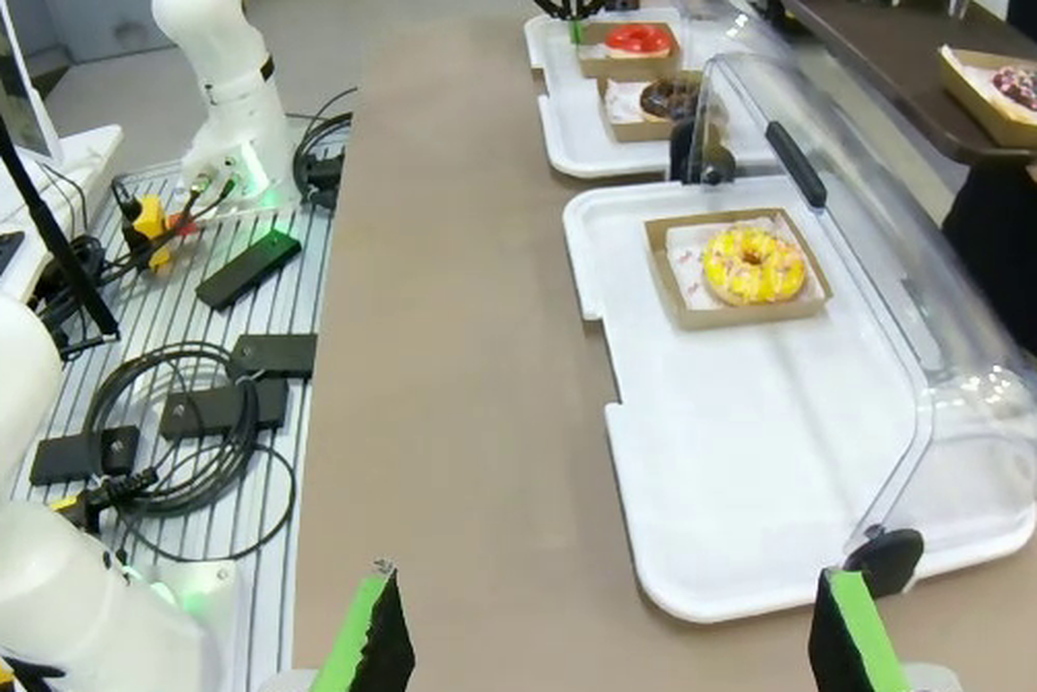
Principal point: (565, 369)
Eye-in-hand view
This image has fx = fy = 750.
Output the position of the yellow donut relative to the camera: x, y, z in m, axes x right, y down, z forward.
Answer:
(0.170, -0.099, 0.664)
